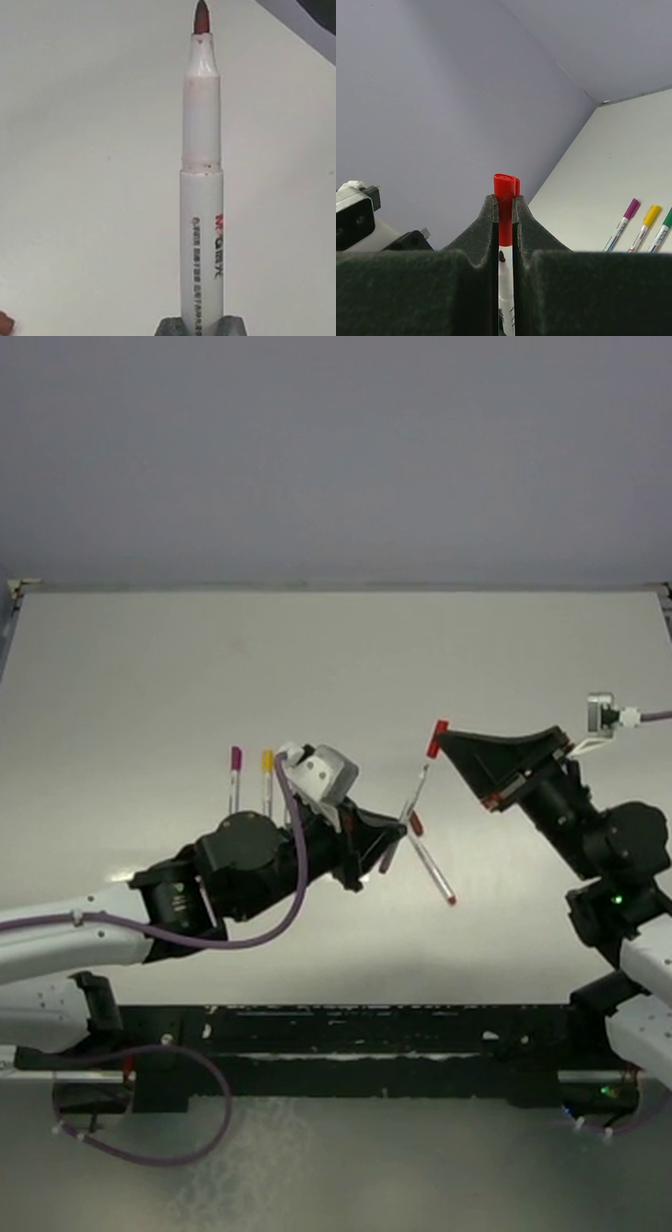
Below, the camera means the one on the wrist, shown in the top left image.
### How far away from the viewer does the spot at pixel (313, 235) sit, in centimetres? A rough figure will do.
Approximately 49cm

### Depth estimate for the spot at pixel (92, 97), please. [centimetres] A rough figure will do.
Approximately 51cm

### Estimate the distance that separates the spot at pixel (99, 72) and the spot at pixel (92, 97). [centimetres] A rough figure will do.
Approximately 3cm

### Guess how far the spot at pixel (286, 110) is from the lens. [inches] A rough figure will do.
Approximately 23in

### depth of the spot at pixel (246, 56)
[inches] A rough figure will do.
Approximately 24in

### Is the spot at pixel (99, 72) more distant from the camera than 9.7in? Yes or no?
Yes

